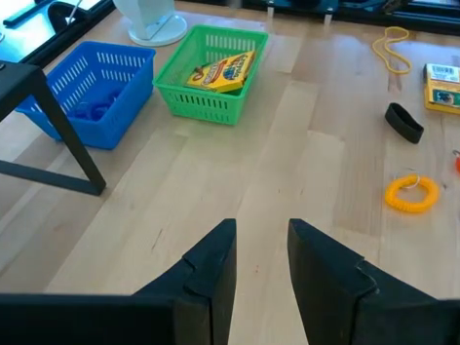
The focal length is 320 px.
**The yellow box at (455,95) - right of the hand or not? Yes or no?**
Yes.

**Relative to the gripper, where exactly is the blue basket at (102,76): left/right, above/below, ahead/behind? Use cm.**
20.3 cm left, 3.9 cm up, 39.1 cm forward.

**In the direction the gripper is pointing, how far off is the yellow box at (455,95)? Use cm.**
~33.9 cm.

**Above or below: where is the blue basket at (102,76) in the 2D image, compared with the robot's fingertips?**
Above.

